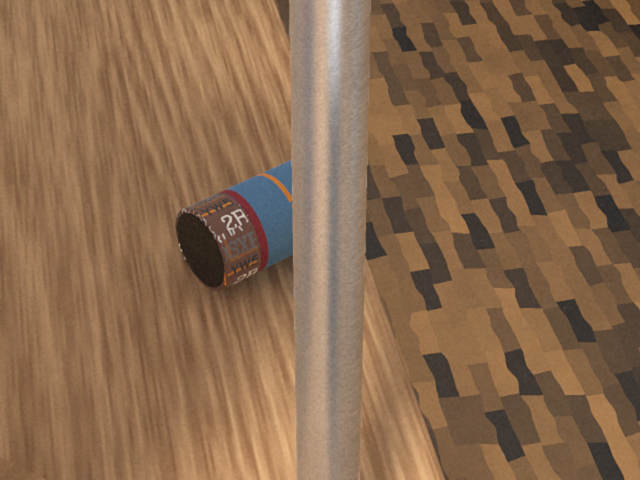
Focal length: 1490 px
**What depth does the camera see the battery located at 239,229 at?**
About 0.422 metres.

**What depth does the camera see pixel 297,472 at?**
About 0.299 metres.

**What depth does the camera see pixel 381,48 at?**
About 1.743 metres.

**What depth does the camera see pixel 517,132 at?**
About 1.605 metres.

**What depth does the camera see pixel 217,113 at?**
About 0.510 metres.

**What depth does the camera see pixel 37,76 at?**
About 0.529 metres.

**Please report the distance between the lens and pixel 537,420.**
About 1.261 metres.

